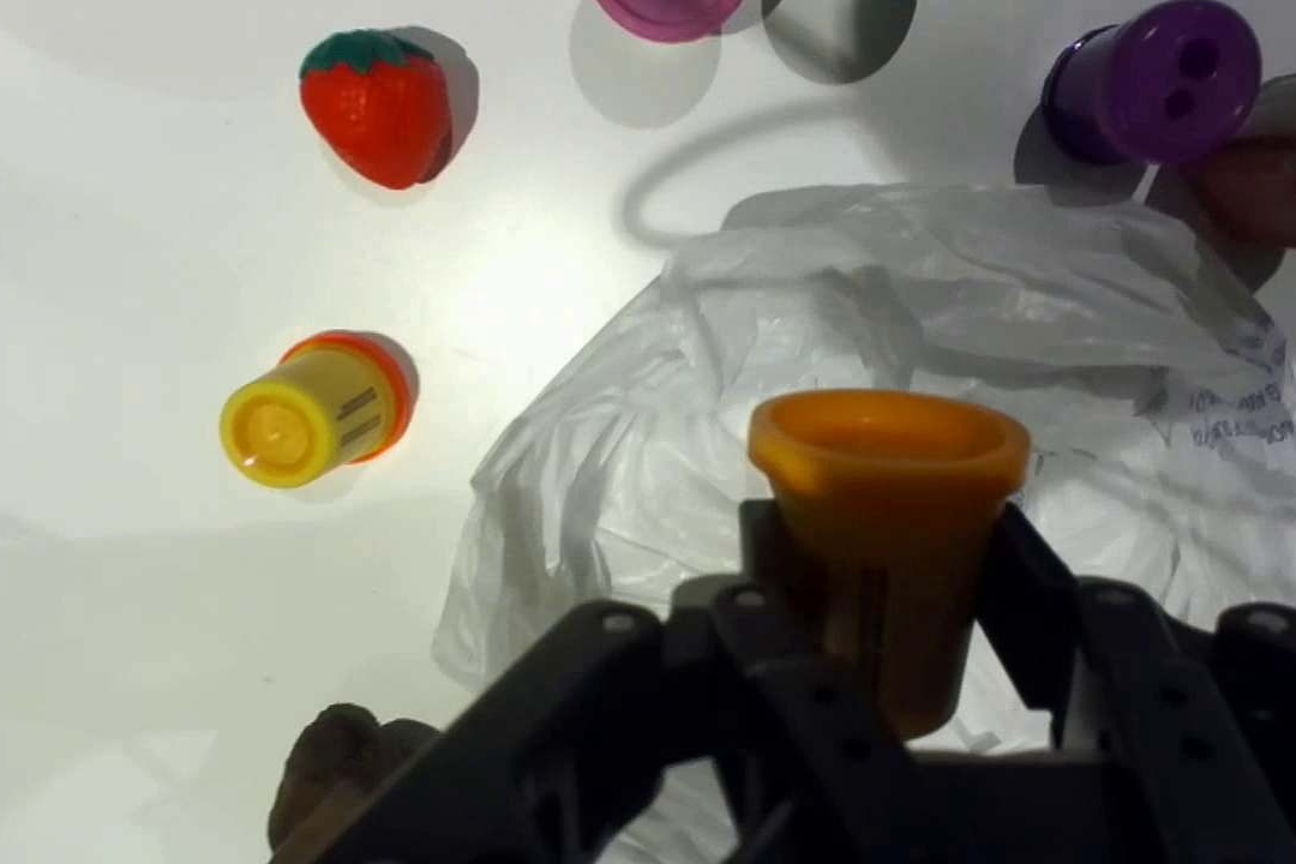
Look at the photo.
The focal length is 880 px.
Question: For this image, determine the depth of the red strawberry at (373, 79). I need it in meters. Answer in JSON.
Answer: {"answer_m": 0.270}

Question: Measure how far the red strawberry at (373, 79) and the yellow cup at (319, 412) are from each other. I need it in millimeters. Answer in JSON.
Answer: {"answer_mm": 106}

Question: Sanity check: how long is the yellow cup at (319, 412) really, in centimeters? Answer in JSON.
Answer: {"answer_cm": 6.7}

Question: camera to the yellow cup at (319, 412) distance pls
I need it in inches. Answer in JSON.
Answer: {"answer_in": 11.3}

